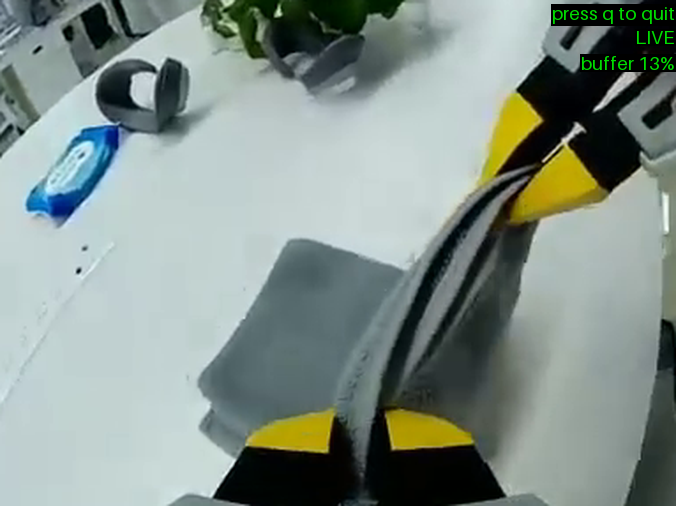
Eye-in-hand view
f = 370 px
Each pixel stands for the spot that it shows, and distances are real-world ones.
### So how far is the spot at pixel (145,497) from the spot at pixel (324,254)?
27.3 cm

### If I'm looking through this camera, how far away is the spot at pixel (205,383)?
28.0 cm

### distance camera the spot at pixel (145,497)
22.8 cm

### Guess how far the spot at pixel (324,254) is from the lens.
33.9 cm

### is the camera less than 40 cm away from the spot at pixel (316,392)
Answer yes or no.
Yes

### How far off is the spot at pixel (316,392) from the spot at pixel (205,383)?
9.3 cm

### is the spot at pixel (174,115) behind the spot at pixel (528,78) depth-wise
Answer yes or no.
Yes

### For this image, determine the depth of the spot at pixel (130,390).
28.5 cm

